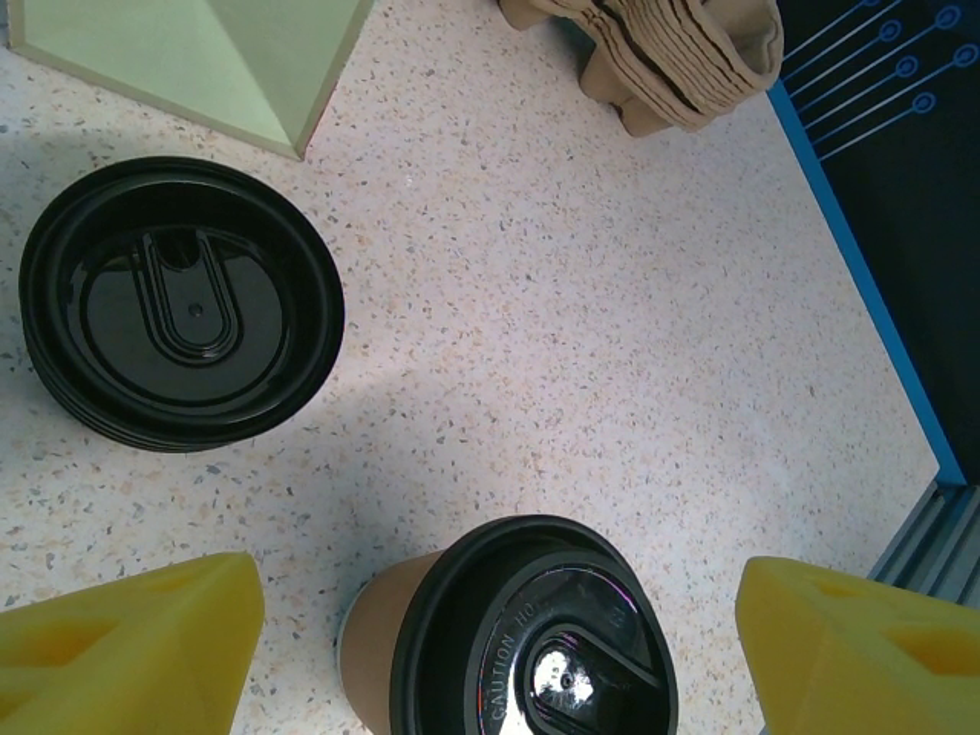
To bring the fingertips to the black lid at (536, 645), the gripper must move 1.0cm to the right, 6.2cm down and 3.7cm forward.
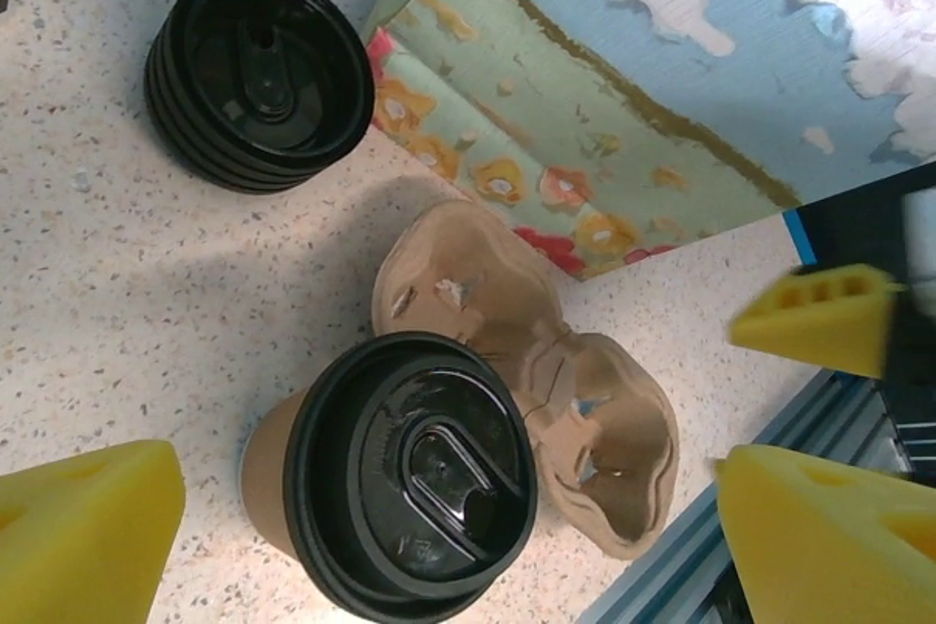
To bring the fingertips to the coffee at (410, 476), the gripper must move 1.1cm to the left, 6.8cm down and 6.2cm forward.
